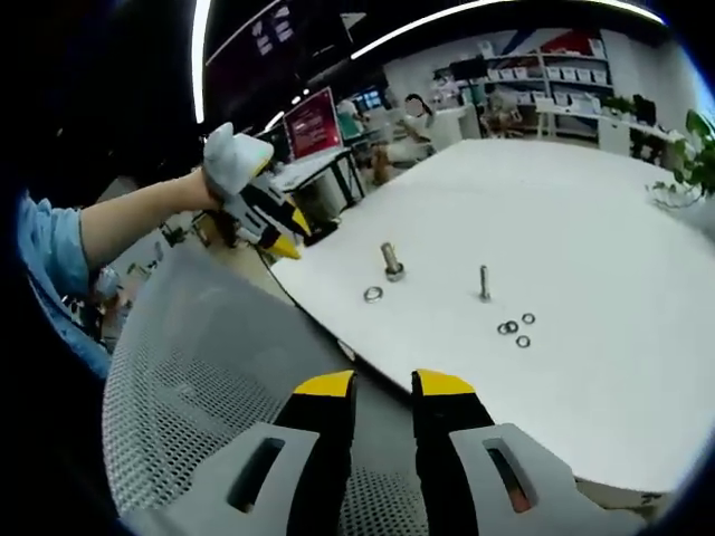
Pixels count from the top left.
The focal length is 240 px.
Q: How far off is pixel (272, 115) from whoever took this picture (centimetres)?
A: 384.8 cm.
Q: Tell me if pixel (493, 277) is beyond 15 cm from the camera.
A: Yep.
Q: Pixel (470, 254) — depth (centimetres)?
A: 40.6 cm.
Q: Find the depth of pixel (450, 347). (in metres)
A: 0.281 m.
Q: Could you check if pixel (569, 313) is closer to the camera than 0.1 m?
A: Nope.
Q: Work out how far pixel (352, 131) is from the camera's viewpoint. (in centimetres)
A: 190.4 cm.
